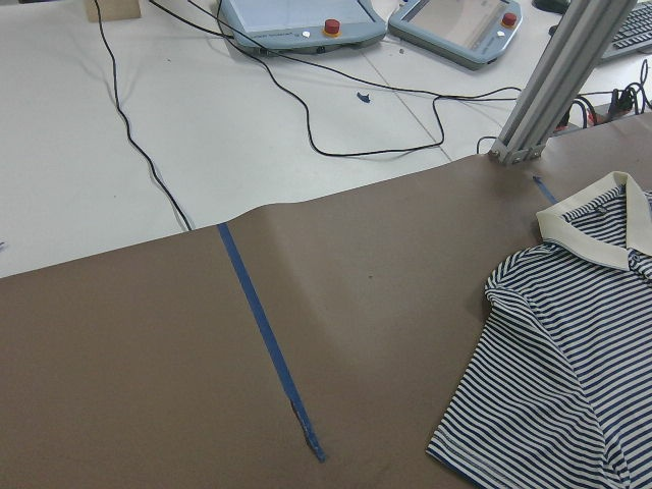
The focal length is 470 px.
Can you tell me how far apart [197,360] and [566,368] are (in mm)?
343

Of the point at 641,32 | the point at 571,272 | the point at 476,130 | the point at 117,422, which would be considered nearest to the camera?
the point at 117,422

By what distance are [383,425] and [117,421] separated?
21.4cm

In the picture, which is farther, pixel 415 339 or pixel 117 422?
pixel 415 339

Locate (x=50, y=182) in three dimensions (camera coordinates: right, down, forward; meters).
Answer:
(-0.369, -0.086, 0.632)

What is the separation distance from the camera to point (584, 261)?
53.4 centimetres

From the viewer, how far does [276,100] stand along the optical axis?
80.4 centimetres

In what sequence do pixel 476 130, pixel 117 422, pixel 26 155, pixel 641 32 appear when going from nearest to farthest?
pixel 117 422 < pixel 26 155 < pixel 476 130 < pixel 641 32

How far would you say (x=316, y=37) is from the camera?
873 millimetres

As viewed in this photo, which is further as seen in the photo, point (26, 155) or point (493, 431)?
point (26, 155)

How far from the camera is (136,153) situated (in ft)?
2.250

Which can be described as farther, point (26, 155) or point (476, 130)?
point (476, 130)

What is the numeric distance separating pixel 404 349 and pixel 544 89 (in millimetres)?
336

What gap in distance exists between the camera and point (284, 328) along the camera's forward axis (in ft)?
1.441

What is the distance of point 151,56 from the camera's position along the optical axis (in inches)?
32.49

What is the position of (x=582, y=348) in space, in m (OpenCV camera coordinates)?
(0.252, 0.100, 0.467)

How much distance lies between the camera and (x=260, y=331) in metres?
0.434

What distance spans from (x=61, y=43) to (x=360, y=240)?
0.671 meters

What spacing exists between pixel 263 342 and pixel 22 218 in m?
0.383

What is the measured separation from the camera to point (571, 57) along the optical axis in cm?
49.4

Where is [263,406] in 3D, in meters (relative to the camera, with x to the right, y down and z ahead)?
(-0.053, 0.133, 0.394)

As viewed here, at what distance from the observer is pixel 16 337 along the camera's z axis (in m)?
0.400

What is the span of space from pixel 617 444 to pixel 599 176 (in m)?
0.368
